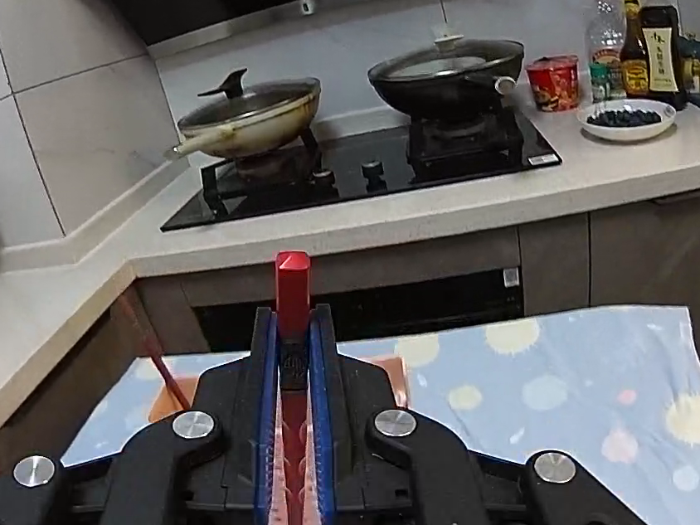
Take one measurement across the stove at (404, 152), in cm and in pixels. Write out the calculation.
True size: about 71.3 cm
Opposite edges: (202, 187), (538, 130)
Size in the image = sqrt((538 - 202)^2 + (187 - 130)^2) = 341 px
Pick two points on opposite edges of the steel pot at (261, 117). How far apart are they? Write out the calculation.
True size: about 26.0 cm
Opposite edges: (193, 111), (314, 117)
Size in the image = sqrt((314 - 193)^2 + (117 - 111)^2) = 121 px
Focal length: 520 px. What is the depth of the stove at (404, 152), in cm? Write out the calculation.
Depth = focal length * true size / size in the image = 520 * 71.3 / 341 = 108.7 cm
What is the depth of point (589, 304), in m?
0.767
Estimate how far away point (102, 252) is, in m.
0.979
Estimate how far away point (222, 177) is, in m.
1.152
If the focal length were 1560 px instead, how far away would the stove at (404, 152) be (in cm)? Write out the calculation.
Depth = focal length * true size / size in the image = 1560 * 71.3 / 341 = 326.2 cm
